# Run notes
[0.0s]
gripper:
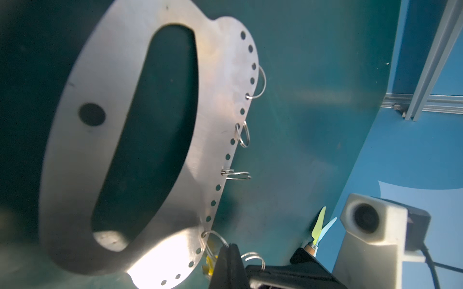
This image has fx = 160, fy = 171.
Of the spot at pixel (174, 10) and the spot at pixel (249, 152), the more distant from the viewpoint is the spot at pixel (249, 152).
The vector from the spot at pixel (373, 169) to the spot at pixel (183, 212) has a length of 63.8cm.
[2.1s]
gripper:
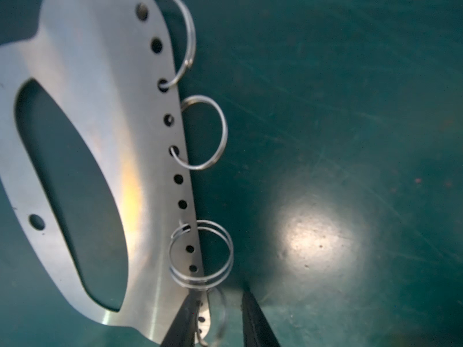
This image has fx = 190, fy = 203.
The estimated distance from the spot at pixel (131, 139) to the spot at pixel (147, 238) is 4.2cm.
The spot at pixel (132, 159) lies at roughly 7.6cm from the camera.
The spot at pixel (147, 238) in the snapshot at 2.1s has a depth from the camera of 8.5cm.
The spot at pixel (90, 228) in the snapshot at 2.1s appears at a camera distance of 8.6cm.
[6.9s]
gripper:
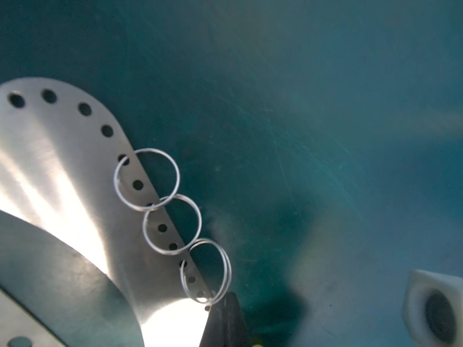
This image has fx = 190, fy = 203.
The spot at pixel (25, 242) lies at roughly 6.6cm from the camera.
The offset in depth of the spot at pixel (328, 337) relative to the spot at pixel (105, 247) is 7.1cm.
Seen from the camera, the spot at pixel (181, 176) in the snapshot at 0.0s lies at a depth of 10.1cm.
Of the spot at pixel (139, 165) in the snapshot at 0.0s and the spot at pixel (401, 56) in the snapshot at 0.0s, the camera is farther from the spot at pixel (401, 56) in the snapshot at 0.0s.
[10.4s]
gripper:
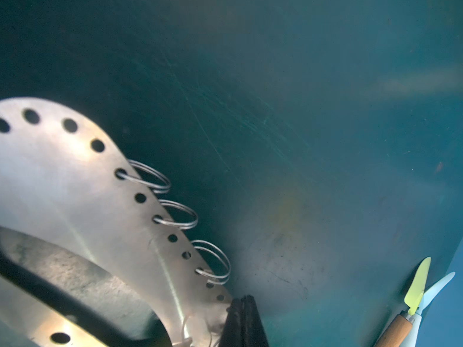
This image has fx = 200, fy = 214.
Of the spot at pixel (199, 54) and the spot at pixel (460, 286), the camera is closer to the spot at pixel (199, 54).
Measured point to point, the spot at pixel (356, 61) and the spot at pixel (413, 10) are 6.8cm apart.
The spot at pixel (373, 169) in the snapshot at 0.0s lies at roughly 51.4cm from the camera.
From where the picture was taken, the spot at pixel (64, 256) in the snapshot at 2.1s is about 8.9cm away.
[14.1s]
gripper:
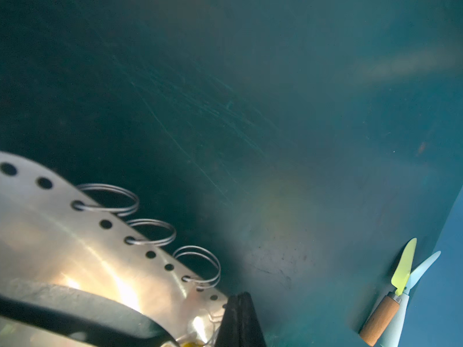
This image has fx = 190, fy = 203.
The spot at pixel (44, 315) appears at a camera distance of 9.0cm.
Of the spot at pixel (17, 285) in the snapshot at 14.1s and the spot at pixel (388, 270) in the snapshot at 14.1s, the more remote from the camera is the spot at pixel (388, 270) in the snapshot at 14.1s.
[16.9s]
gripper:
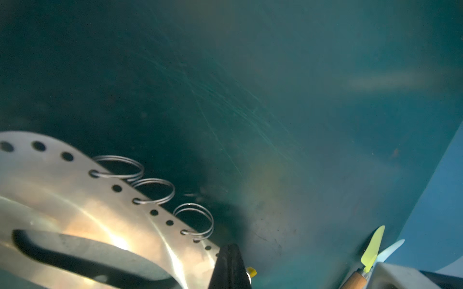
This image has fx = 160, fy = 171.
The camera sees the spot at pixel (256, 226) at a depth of 16.0cm.
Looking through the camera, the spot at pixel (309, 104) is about 14.4cm away.
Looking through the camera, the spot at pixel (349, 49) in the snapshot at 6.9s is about 9.9cm away.
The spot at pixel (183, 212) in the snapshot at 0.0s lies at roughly 10.8cm from the camera.
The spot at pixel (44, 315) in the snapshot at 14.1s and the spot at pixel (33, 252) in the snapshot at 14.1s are 3.2cm apart.
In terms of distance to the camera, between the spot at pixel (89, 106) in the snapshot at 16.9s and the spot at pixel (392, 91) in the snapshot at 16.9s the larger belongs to the spot at pixel (392, 91) in the snapshot at 16.9s.
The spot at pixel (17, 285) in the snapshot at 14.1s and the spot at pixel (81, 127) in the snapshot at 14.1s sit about 6.8cm from each other.
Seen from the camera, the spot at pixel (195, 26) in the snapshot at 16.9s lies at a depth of 8.9cm.
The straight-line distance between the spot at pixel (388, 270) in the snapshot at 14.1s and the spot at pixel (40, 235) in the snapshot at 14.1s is 41.7cm.
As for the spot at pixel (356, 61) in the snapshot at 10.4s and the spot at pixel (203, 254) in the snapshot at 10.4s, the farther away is the spot at pixel (356, 61) in the snapshot at 10.4s.
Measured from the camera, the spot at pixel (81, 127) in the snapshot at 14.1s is 8.3cm away.
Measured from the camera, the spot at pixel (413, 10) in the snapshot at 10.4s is 15.4cm away.
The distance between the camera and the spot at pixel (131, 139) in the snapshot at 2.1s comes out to 7.5cm.
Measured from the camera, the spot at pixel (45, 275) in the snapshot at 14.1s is 8.6cm away.
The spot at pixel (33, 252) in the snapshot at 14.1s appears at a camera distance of 8.3cm.
